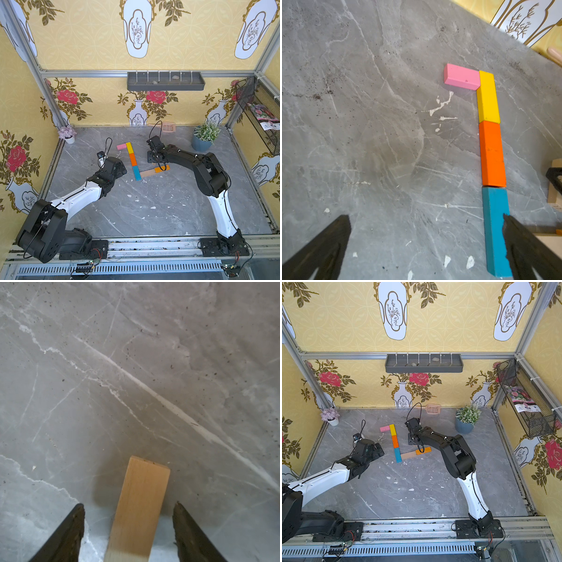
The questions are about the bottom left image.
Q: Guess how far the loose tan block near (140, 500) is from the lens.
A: The depth is 9 cm.
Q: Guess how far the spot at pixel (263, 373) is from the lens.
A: The depth is 12 cm.
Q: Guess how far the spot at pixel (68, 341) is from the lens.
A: The depth is 12 cm.
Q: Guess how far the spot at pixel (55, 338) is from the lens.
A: The depth is 12 cm.
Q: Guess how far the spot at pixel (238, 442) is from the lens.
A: The depth is 11 cm.
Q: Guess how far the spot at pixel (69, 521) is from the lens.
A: The depth is 8 cm.
